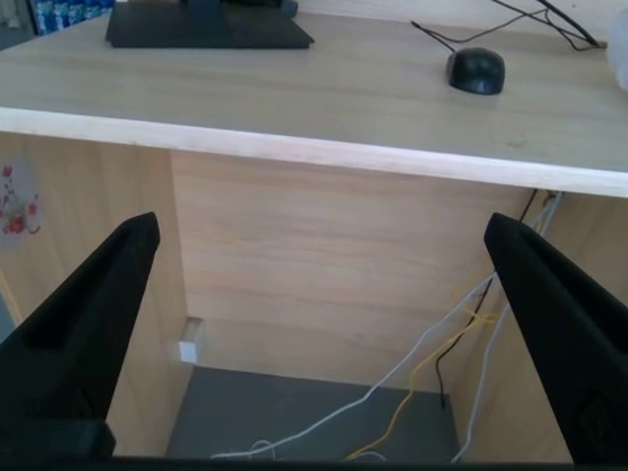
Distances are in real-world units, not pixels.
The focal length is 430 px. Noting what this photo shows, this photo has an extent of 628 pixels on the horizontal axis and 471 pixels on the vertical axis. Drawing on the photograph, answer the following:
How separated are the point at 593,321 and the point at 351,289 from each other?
0.88m

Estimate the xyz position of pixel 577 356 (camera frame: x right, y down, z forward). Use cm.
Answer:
(5.5, 2.5, 9.0)

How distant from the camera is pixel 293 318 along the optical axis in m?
1.03

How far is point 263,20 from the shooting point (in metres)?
0.52

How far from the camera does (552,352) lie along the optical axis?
0.328 ft

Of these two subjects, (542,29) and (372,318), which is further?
(372,318)

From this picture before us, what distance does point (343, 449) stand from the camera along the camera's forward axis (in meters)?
1.03

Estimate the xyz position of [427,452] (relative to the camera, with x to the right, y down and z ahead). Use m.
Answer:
(0.275, 0.535, 1.047)

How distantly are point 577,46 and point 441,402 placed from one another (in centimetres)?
87.1

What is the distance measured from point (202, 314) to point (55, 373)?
39.76 inches

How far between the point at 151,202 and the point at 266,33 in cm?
36.1

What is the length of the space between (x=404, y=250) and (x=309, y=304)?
10.25 inches

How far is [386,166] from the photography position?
27.7cm

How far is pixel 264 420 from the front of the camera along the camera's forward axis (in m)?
1.06

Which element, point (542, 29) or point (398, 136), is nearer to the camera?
point (398, 136)

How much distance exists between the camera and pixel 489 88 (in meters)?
0.40

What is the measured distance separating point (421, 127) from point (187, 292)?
80.7cm

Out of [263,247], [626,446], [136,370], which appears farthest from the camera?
[263,247]

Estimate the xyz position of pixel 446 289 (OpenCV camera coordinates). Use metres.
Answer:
(0.288, 0.122, 0.951)

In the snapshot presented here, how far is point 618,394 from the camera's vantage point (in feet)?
0.26

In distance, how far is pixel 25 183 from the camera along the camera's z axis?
15.69 inches

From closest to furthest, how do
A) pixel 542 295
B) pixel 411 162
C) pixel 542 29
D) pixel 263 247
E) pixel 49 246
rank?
pixel 542 295, pixel 411 162, pixel 49 246, pixel 542 29, pixel 263 247

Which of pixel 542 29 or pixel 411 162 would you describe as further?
pixel 542 29
